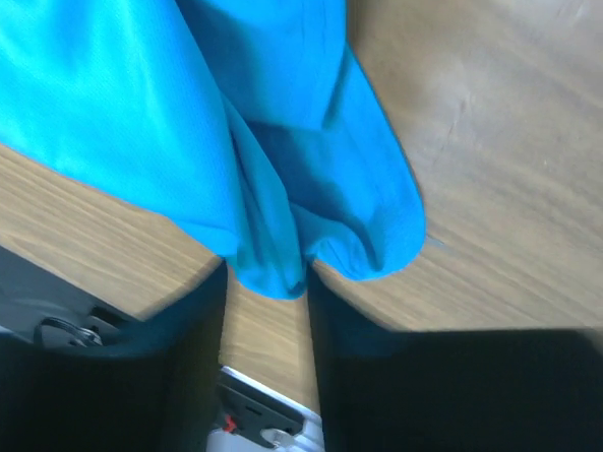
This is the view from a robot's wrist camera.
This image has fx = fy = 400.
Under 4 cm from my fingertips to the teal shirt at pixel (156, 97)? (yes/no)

No

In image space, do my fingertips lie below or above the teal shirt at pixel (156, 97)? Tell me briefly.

In the 2D image, the fingertips are below the teal shirt at pixel (156, 97).

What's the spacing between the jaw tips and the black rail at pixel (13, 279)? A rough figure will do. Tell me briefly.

Straight-line range from the fingertips to the black rail at pixel (13, 279): 11 in.

